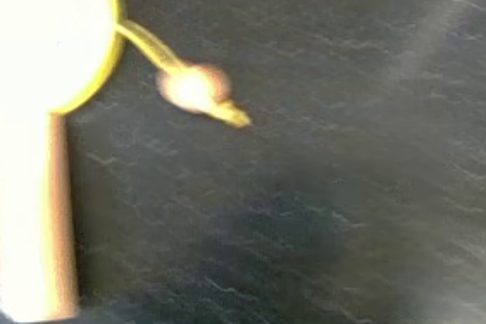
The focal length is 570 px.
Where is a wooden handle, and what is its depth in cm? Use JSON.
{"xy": [24, 138], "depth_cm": 15.4}
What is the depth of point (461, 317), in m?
0.153
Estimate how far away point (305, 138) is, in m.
0.153
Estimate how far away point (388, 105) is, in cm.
15.1
